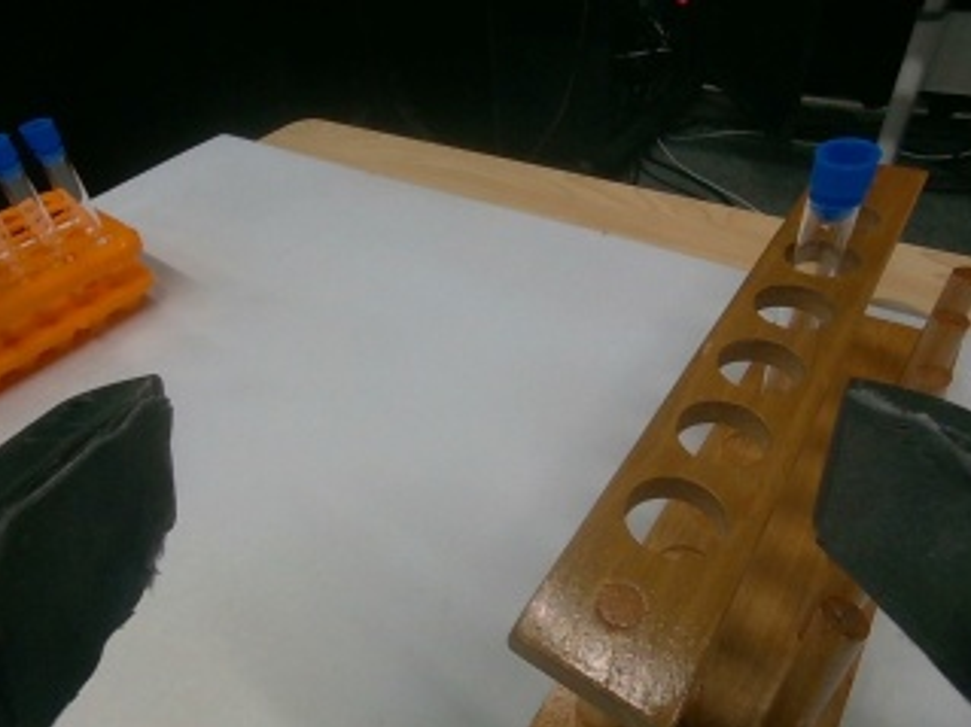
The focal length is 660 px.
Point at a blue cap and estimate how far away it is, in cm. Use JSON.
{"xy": [844, 162], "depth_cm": 18.8}
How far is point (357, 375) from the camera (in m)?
0.335
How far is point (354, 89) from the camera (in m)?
1.606
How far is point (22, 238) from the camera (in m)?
0.399
